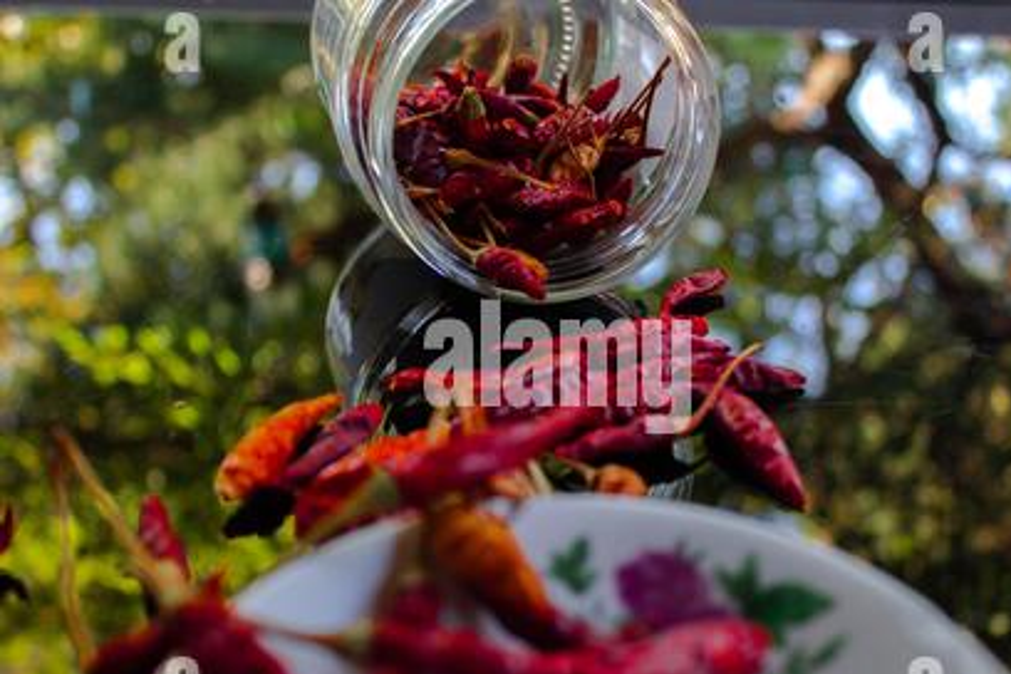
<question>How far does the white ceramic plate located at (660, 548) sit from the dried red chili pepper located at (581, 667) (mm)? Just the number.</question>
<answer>31</answer>
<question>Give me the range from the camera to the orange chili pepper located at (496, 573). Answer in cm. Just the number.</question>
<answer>45.2</answer>
